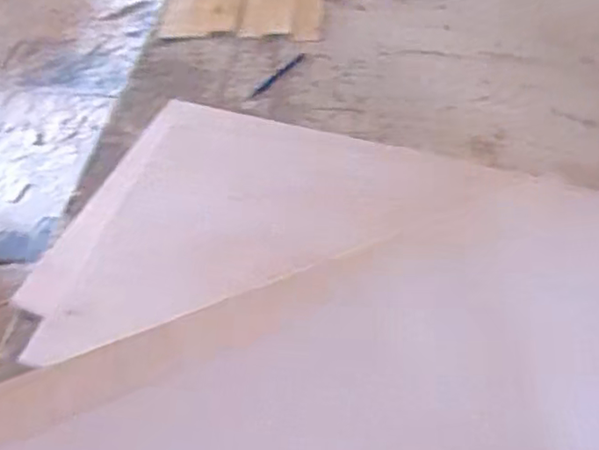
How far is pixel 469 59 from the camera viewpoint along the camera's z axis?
1048 mm

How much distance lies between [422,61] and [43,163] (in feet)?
5.089

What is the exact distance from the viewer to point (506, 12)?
3.872ft

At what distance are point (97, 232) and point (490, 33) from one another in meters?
0.817

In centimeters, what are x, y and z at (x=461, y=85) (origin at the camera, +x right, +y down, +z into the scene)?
(27.2, -23.4, 100.3)

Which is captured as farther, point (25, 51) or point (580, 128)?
point (25, 51)

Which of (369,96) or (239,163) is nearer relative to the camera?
(239,163)

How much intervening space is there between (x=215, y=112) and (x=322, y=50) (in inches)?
10.31

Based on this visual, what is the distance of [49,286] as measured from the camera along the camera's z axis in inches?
29.53

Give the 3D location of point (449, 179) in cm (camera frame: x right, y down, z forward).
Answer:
(18.9, -5.7, 75.5)

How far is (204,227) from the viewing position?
0.804m

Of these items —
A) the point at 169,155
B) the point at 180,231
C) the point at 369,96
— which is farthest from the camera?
the point at 369,96

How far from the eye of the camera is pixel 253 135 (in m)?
0.904

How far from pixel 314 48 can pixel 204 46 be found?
0.201 meters

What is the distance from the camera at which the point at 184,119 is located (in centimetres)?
94.7

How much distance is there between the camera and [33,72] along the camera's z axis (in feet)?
7.973

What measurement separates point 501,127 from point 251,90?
411mm

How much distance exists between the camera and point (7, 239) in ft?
6.489

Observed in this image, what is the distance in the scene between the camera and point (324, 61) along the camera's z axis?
3.518ft

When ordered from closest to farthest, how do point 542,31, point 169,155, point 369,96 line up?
point 169,155
point 369,96
point 542,31

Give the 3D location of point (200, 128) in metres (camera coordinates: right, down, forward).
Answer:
(-0.153, -0.149, 0.927)

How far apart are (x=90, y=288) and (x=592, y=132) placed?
2.527 ft

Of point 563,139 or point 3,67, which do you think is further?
point 3,67
